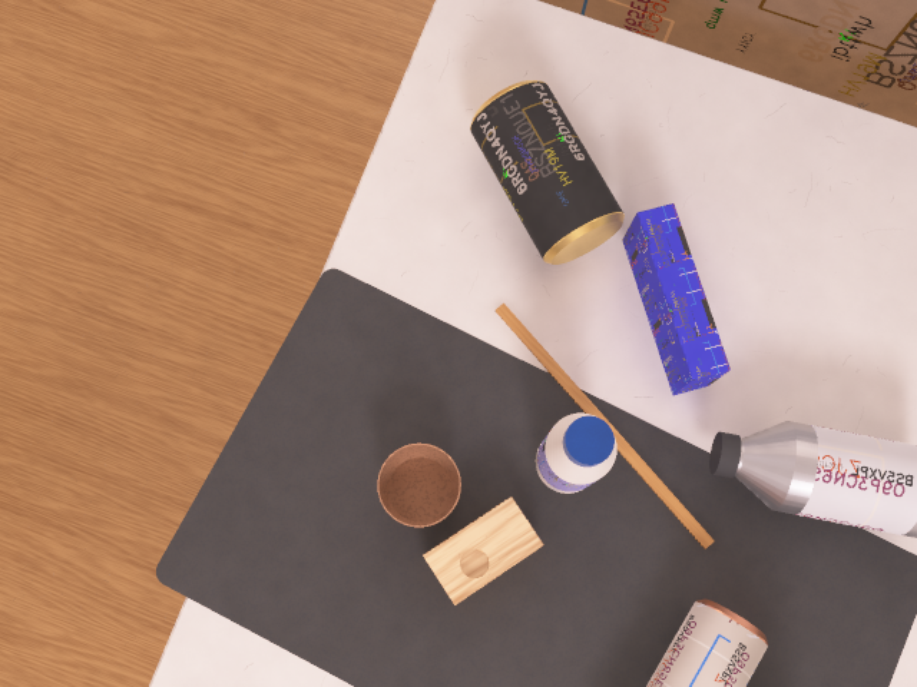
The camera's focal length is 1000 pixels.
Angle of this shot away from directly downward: 14°
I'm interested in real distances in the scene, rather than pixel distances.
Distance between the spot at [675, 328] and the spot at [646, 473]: 0.108 m
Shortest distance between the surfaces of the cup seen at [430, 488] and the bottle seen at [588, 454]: 0.056 m
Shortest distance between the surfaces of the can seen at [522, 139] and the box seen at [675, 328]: 0.005 m
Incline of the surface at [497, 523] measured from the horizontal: 0°
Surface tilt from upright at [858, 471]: 89°
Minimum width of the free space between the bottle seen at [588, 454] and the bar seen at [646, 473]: 0.011 m
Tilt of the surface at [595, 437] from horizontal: 0°
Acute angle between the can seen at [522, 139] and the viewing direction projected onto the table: 32°
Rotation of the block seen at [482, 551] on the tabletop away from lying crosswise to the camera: 33°
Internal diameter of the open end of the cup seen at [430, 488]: 0.054 m
